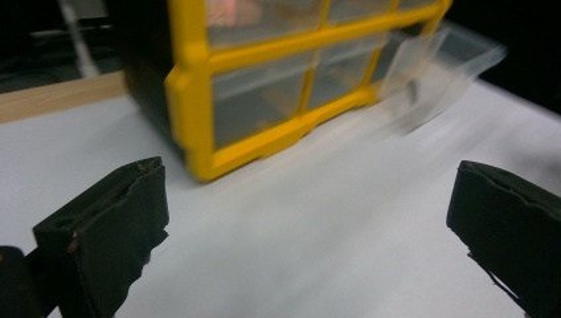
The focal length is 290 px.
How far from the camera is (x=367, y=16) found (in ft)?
0.98

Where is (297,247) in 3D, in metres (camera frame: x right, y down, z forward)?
(0.014, 0.072, 0.237)

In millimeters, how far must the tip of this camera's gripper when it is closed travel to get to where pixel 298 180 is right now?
177

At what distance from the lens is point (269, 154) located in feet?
1.00

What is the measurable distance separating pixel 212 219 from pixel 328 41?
0.19 m

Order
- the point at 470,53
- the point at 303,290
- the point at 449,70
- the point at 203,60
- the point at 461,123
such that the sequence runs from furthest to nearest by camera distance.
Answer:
the point at 461,123 > the point at 470,53 > the point at 449,70 > the point at 303,290 > the point at 203,60

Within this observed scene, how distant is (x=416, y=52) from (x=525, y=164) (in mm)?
203

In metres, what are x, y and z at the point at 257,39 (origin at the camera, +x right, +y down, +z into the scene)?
(-0.018, -0.090, 0.216)

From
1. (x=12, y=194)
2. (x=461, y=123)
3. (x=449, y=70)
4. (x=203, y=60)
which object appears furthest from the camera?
(x=461, y=123)

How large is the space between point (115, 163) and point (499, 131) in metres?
0.49

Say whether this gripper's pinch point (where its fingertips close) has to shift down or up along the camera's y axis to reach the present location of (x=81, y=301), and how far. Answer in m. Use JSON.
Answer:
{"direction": "down", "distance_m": 0.021}

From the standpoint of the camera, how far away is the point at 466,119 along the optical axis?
41.9 centimetres

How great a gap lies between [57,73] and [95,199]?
5.948ft

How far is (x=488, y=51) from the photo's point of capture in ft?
1.18

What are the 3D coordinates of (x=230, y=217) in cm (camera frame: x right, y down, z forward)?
(-4.3, 5.1, 24.8)

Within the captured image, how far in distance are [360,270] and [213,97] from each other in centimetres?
17.6

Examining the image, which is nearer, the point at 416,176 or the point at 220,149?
the point at 220,149

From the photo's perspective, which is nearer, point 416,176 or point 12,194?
point 12,194

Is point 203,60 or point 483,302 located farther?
point 483,302

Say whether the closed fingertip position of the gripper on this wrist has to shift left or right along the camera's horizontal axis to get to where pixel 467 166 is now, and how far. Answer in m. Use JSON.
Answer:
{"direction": "right", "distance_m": 0.044}

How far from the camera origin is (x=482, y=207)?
77mm

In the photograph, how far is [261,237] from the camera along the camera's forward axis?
0.24 metres

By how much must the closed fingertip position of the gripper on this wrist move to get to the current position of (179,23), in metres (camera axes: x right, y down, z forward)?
(-0.068, -0.086, 0.052)

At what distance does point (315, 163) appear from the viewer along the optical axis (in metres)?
0.31

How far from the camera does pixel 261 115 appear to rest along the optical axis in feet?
0.91

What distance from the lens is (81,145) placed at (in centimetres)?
28.5

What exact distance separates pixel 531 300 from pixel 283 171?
0.24m
